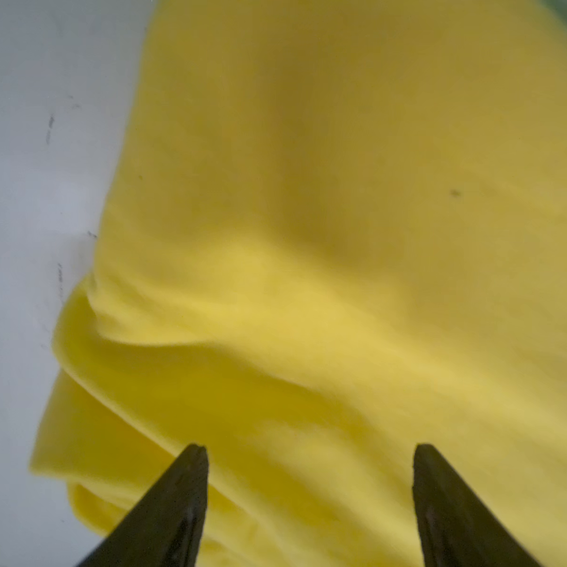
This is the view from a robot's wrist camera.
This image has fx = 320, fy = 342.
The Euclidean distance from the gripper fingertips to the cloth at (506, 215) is 0.105 metres.
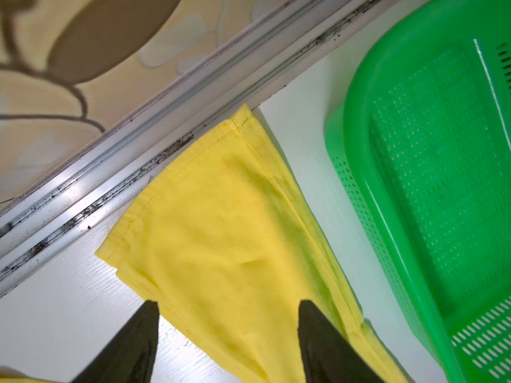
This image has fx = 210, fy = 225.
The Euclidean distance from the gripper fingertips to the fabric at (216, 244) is 0.143 metres.
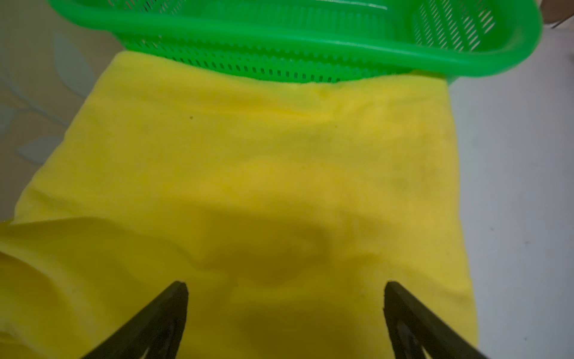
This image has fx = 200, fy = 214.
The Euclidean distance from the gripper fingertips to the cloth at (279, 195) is 0.064 metres.
